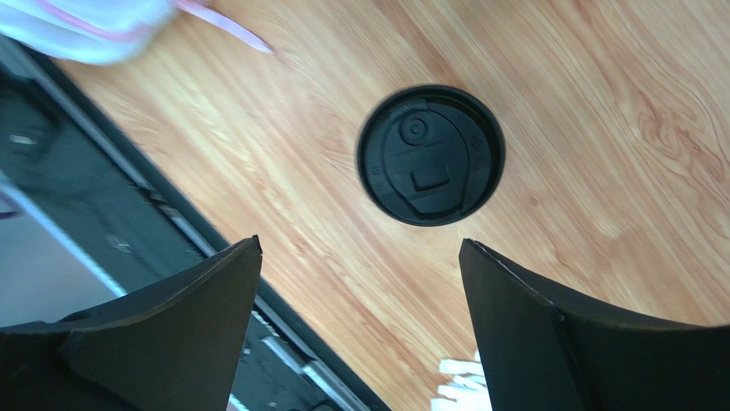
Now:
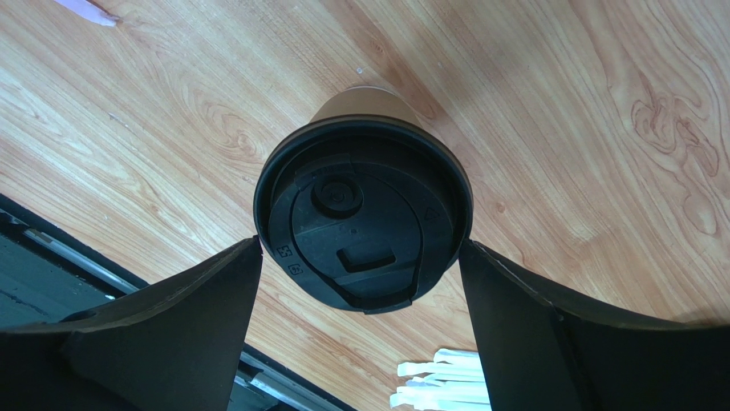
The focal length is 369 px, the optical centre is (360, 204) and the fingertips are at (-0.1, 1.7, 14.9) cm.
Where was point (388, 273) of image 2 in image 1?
[443, 193]
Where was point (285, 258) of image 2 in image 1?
[375, 176]
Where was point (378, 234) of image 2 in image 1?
[439, 159]
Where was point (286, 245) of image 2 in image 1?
[377, 165]
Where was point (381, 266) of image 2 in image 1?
[439, 186]
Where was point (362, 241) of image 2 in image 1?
[427, 165]
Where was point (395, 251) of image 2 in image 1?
[449, 173]
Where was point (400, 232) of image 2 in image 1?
[454, 157]
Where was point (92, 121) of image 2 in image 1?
[237, 117]
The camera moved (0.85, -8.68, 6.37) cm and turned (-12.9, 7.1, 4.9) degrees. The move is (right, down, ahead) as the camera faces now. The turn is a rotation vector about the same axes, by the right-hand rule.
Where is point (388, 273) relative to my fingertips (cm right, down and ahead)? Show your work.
Same point in image 1: (443, 193)
Lens distortion: small
With the camera's turn undone = (443, 193) rotated by (12.9, -7.1, -4.9) degrees = (393, 104)
Parallax in y = 104 - 273 = -169 px
Pixels from centre = 104 - 204 = -100 px
Depth = (focal length × move down - pixels from centre × move ahead) / parallax = (369 × (-8.68) - (-100) × 6.37) / (-169) = (-3202.92 - (-637)) / (-169) = -2565.92 / (-169) = 15.2 cm
Right of the camera = (x - centre x) × depth / focal length = (388 - 360) × 15.2 / 369 = 1.2 cm
Down from the camera = (y - centre y) × depth / focal length = (273 - 204) × 15.2 / 369 = 2.8 cm
Offset = (right, down, depth) - fingertips = (1.2, 2.8, 15.2) - (-0.1, 1.7, 14.9) = (1.3, 1.1, 0.3) cm
Would closing now pinch that exact spot? yes
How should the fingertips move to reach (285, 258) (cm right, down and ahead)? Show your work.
Same point in image 1: (375, 176)
Lens distortion: small
With the camera's turn undone = (375, 176) rotated by (12.9, -7.1, -4.9) degrees = (322, 90)
Parallax in y = 90 - 258 = -168 px
Pixels from centre = 90 - 204 = -114 px
Depth = (focal length × move down - pixels from centre × move ahead) / parallax = (369 × (-8.68) - (-114) × 6.37) / (-168) = (-3202.92 - (-726.18)) / (-168) = -2476.74 / (-168) = 14.7 cm
Right of the camera = (x - centre x) × depth / focal length = (285 - 360) × 14.7 / 369 = -3.0 cm
Down from the camera = (y - centre y) × depth / focal length = (258 - 204) × 14.7 / 369 = 2.2 cm
Offset = (right, down, depth) - fingertips = (-3.0, 2.2, 14.7) - (-0.1, 1.7, 14.9) = (-2.9, 0.5, -0.2) cm
Would closing now pinch that exact spot? maybe
